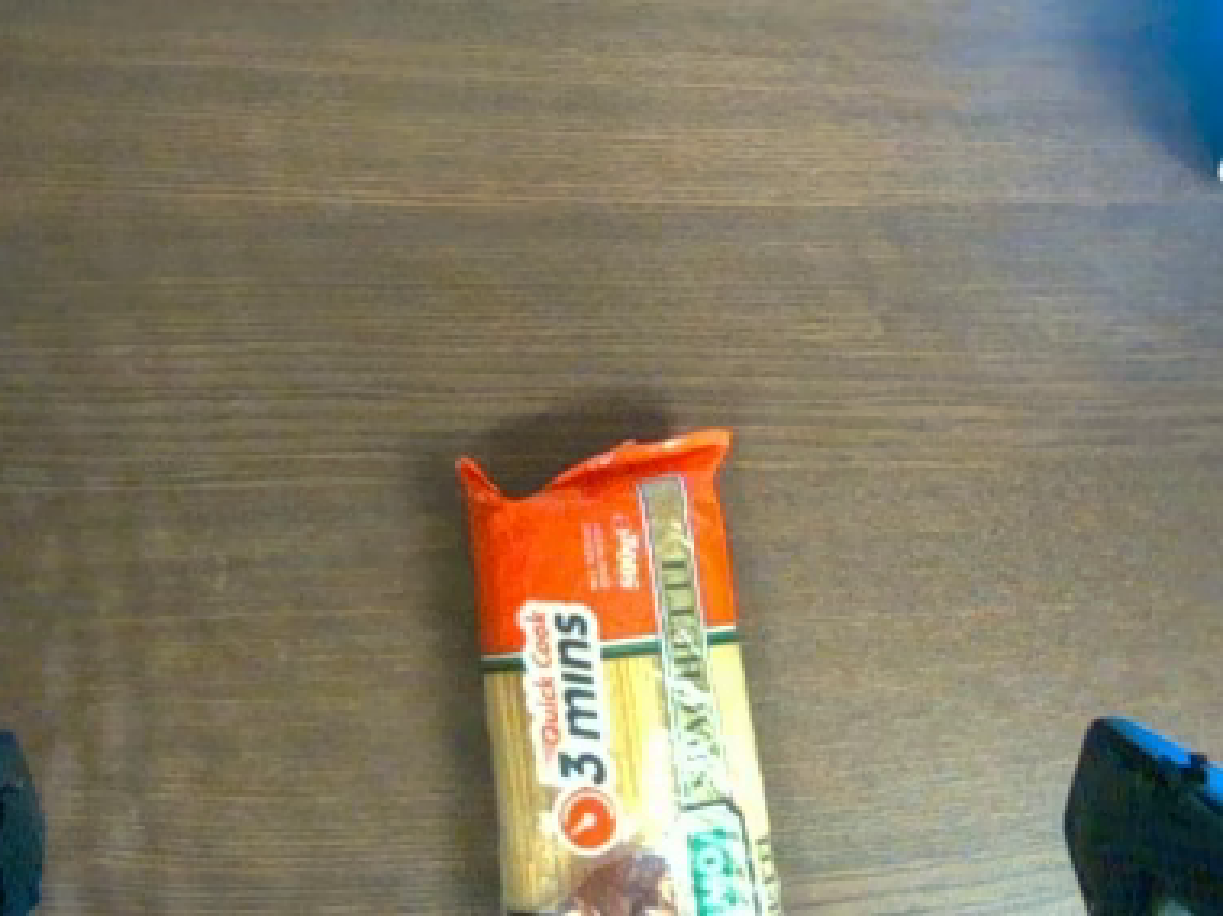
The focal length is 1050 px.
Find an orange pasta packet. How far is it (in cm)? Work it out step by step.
Position in the image: (640, 882)
Edge pixels: (492, 741), (745, 711)
Size in pixels = sqrt((745 - 492)^2 + (741 - 711)^2) = 255 px
Actual size: about 7.9 cm
Depth = focal length * actual size / size in pixels = 1050 * 7.9 / 255 = 32.5 cm
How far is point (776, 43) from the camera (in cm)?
42.8
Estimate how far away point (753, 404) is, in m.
0.389
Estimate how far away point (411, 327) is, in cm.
38.7
